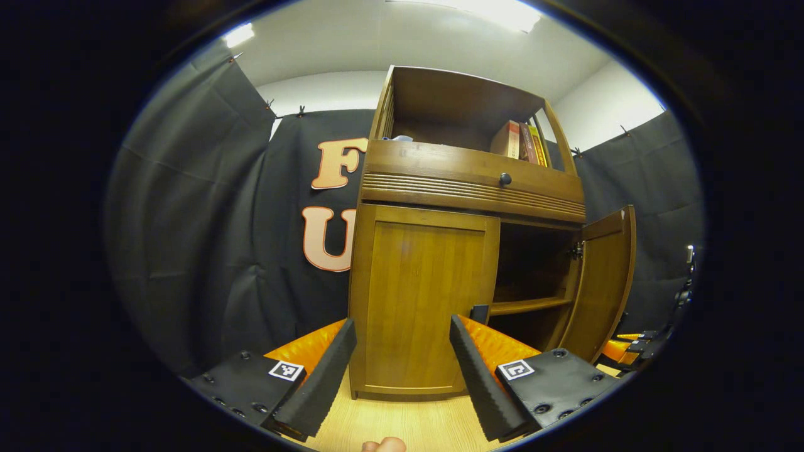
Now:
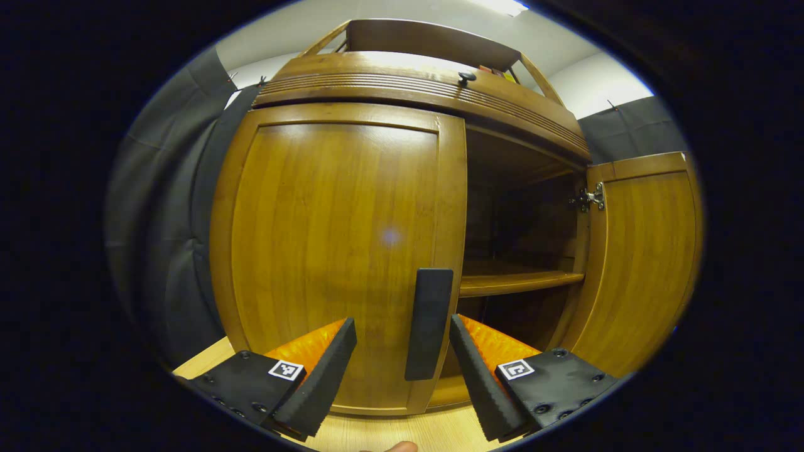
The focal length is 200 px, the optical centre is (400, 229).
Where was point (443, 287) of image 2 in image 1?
[483, 312]
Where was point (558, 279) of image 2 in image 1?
[553, 303]
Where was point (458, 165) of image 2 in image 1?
[494, 250]
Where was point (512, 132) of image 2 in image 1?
[528, 218]
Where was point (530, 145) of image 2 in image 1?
[539, 223]
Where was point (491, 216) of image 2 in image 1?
[513, 252]
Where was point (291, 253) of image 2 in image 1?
[409, 299]
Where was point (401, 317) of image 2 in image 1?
hidden
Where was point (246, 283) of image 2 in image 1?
[377, 316]
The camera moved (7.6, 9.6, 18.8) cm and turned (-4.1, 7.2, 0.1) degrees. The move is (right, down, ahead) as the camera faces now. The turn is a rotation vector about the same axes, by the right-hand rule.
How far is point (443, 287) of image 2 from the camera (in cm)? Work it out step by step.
In image 1: (483, 312)
Lens distortion: too large to triangulate
Estimated depth ≈ 15.8 cm
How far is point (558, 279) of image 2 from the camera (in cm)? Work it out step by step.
In image 1: (553, 303)
Lens distortion: too large to triangulate
Estimated depth ≈ 23.2 cm
